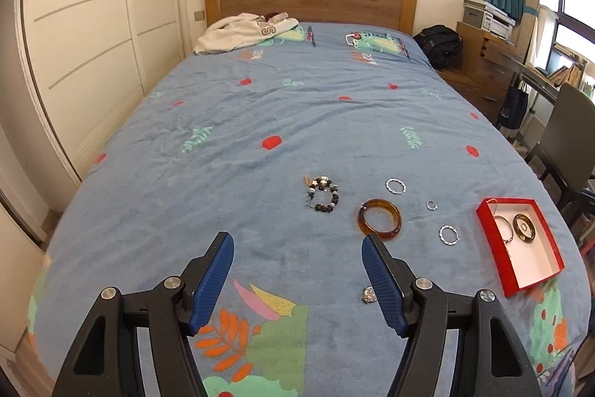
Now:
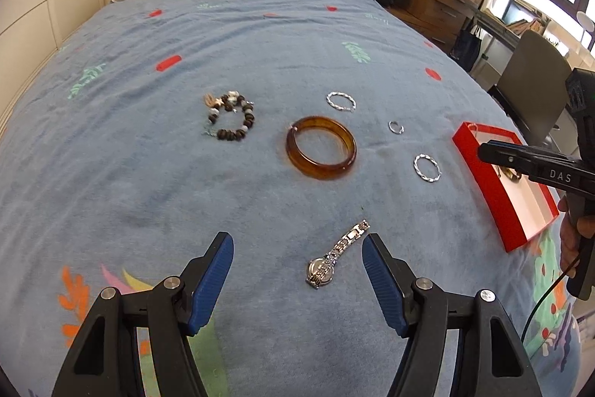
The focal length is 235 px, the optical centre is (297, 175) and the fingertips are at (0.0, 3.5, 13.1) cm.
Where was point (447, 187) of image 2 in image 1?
[461, 248]
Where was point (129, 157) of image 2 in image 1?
[255, 214]
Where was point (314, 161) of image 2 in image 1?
[374, 229]
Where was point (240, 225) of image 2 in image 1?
[328, 263]
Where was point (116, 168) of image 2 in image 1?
[245, 220]
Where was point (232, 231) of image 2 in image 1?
[323, 266]
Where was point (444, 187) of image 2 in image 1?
[459, 248]
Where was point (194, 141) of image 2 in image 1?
[300, 210]
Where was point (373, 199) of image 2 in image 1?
[407, 254]
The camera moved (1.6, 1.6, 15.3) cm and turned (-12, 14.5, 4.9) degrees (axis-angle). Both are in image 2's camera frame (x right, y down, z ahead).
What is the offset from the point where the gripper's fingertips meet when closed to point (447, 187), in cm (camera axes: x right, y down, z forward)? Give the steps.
Match in image 1: (461, 248)
Lens distortion: too large to triangulate
Depth by eye ≈ 24.4 cm
Right of the camera ≈ 18.3 cm
Down from the camera ≈ 1.4 cm
Offset = (right, down, depth) - fingertips = (18.3, 1.4, 24.4) - (0.0, 3.5, 13.1) = (18.3, -2.1, 11.3) cm
Between the fingers? no
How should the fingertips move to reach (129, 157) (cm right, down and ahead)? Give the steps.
Match in image 1: (255, 214)
Lens distortion: too large to triangulate
Depth by eye ≈ 20.1 cm
Right of the camera ≈ -17.7 cm
Down from the camera ≈ -1.9 cm
Offset = (right, down, depth) - fingertips = (-17.7, -1.9, 20.1) - (0.0, 3.5, 13.1) = (-17.7, -5.4, 7.0) cm
Between the fingers? no
